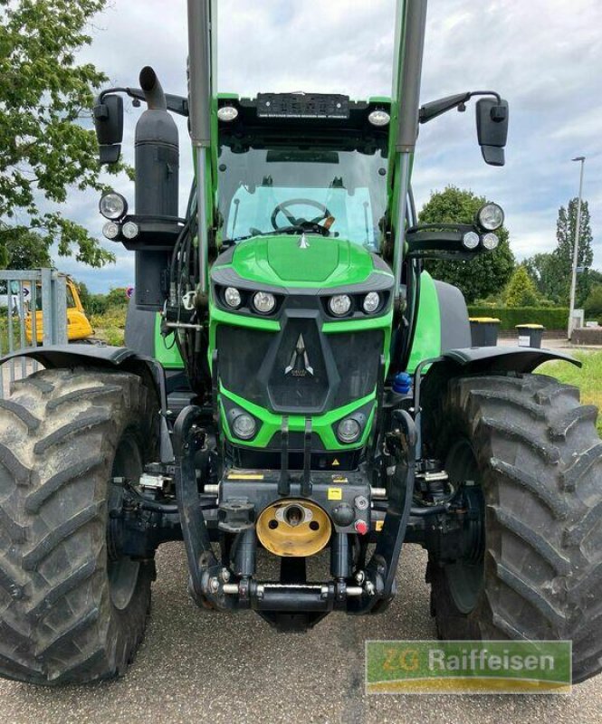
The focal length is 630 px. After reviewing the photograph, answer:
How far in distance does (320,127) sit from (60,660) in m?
2.94

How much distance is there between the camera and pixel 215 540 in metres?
2.96

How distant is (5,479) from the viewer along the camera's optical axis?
2516 mm

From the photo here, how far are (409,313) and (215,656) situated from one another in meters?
2.12

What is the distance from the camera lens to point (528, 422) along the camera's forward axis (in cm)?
271

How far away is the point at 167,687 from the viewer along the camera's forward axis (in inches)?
115

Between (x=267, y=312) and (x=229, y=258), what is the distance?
0.56 metres

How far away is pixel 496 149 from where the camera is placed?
3361mm

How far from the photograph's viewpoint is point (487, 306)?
41250 mm

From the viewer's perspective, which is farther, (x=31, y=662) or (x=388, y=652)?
(x=388, y=652)

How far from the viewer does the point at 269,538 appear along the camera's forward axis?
2639 mm

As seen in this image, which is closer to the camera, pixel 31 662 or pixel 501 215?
pixel 31 662

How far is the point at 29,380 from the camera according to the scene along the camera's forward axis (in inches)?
115

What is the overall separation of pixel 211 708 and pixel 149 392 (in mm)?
1520

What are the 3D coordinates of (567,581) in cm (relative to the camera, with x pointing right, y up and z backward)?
(103, -85, -245)

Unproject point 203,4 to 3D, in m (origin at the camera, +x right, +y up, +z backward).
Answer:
(-0.39, 1.43, -2.51)

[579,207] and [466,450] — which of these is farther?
[579,207]

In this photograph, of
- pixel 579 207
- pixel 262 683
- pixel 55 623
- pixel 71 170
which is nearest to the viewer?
pixel 55 623

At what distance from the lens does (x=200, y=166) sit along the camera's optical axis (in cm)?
288

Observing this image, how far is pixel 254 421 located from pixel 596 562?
4.85 ft

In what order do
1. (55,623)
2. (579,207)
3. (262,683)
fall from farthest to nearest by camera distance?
(579,207)
(262,683)
(55,623)

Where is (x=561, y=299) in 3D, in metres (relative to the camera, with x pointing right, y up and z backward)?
(28.80, 6.95, -69.75)

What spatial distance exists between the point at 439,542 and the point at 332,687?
0.85 m
